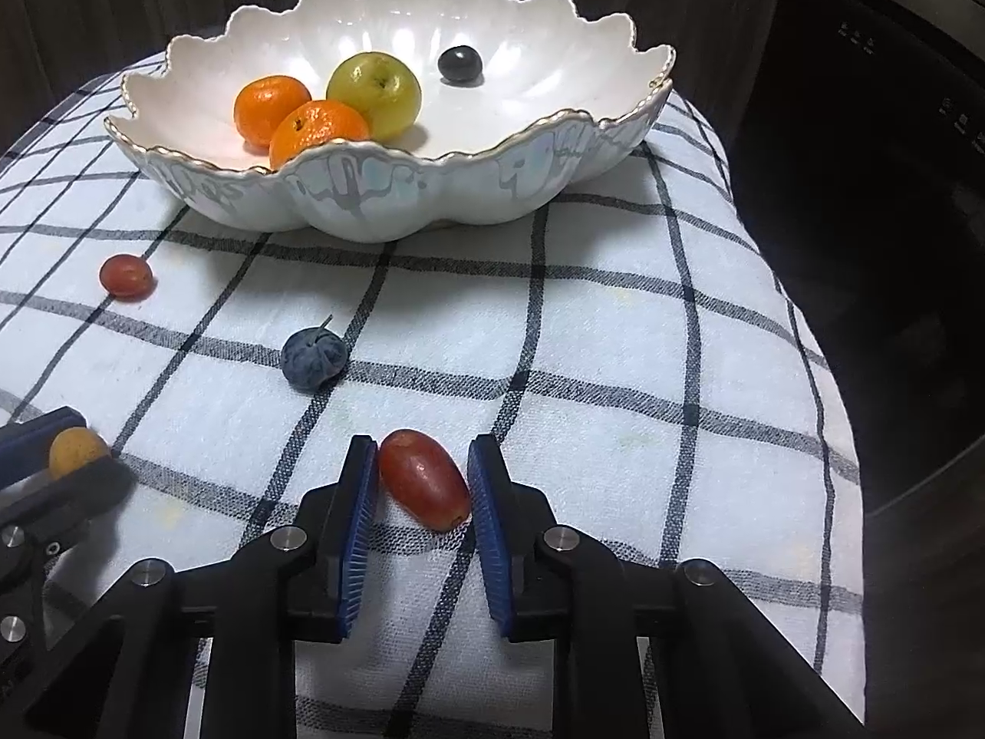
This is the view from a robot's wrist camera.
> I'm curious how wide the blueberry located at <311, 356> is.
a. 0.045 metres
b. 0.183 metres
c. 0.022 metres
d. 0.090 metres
c.
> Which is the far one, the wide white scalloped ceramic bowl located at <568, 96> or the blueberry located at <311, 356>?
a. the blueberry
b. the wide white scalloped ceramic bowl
b.
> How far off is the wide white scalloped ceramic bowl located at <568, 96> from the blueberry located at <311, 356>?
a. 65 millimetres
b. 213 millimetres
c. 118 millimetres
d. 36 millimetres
b.
